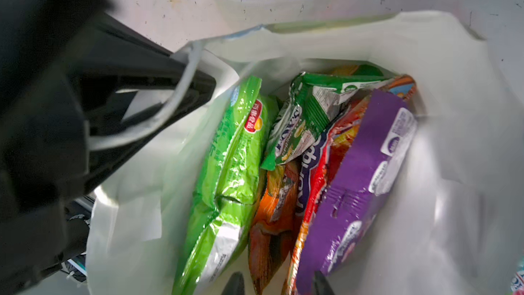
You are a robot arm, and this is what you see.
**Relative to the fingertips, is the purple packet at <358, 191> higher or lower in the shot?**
In the shot, the purple packet at <358, 191> appears higher than the fingertips.

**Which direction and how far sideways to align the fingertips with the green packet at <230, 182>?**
Looks like 0.031 meters left.

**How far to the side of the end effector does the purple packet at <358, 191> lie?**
I'd say 0.054 meters right.

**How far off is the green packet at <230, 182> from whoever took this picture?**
0.179 meters or so.

